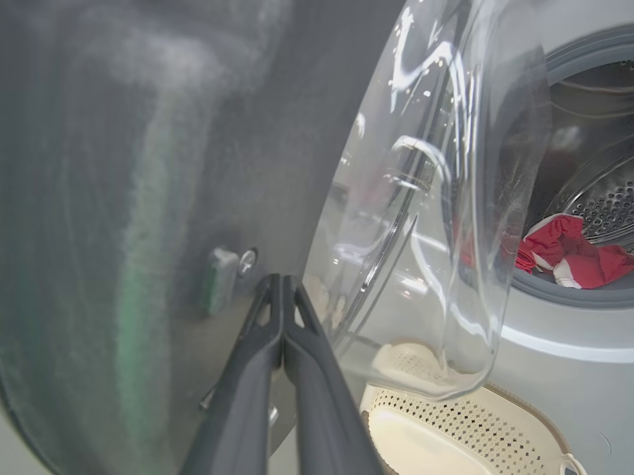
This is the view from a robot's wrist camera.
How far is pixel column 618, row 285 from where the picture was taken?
43.4 cm

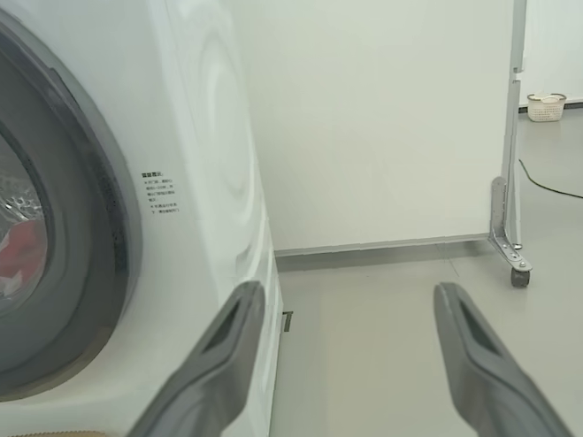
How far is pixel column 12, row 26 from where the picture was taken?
40.8 cm

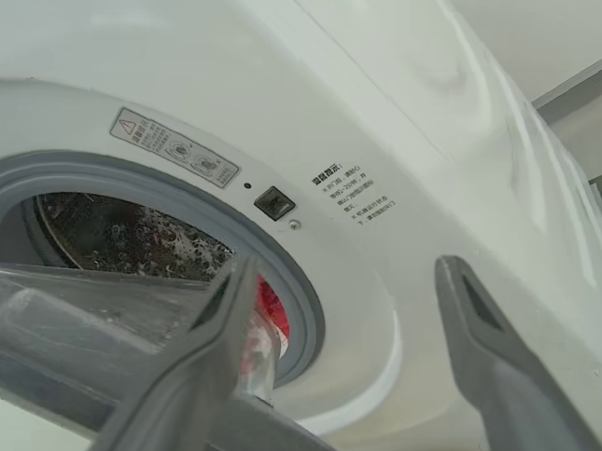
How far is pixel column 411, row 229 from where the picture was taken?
28.3 cm

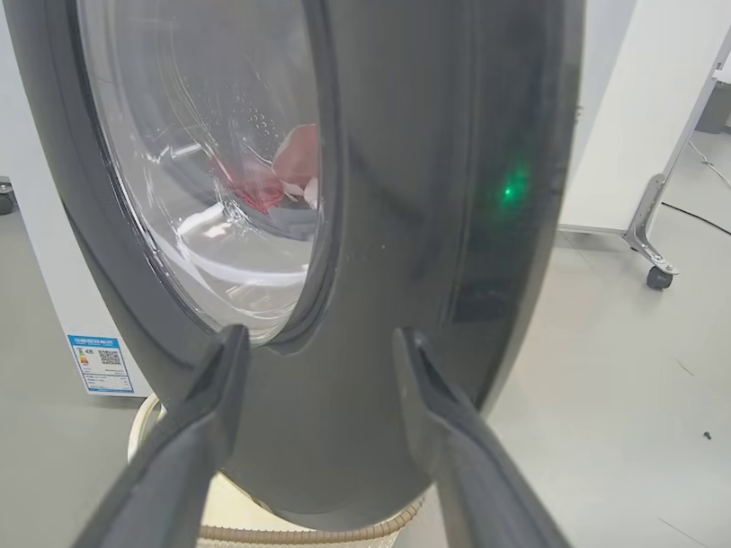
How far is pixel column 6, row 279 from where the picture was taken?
81.2 cm

